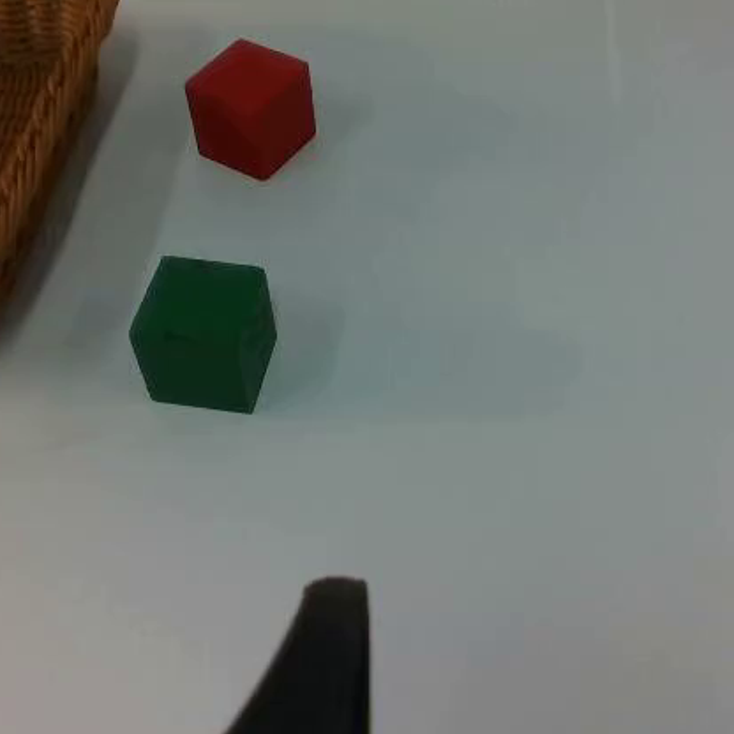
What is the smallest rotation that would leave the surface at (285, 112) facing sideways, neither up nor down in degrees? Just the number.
1
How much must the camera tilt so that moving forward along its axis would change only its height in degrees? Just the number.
40
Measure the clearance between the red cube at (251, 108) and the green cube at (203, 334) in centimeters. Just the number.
11.0
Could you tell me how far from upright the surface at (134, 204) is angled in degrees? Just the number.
90
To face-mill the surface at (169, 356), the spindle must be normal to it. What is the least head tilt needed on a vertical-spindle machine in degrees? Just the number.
90
